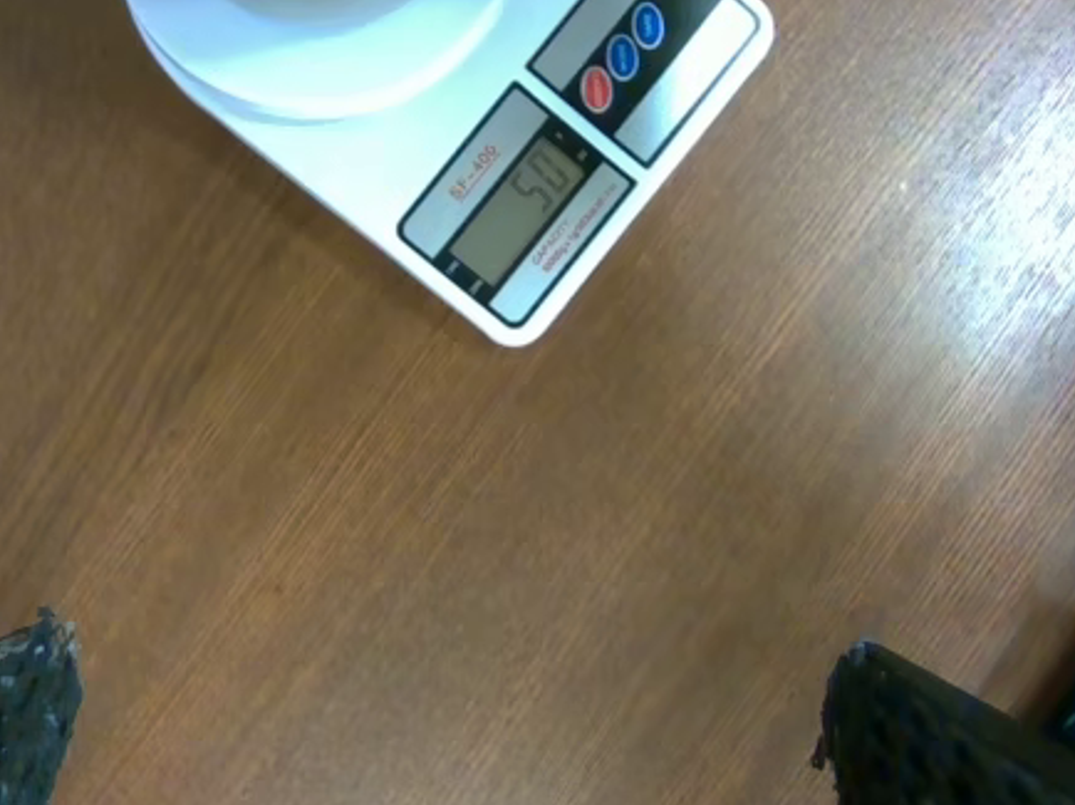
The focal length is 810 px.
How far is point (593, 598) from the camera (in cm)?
29.2
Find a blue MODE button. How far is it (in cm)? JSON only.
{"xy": [647, 13], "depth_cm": 28.1}
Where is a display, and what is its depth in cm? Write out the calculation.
Location: (543, 182)
Opposite edges: (470, 271), (563, 155)
Apparent size = sqrt((563 - 470)^2 + (271 - 155)^2) = 149 px
Real size ≈ 5.2 cm
Depth = focal length * real size / apparent size = 810 * 5.2 / 149 = 28.3 cm
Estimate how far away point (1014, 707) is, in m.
0.284
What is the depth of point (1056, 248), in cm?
29.1
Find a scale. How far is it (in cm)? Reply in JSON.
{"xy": [481, 87], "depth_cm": 27.9}
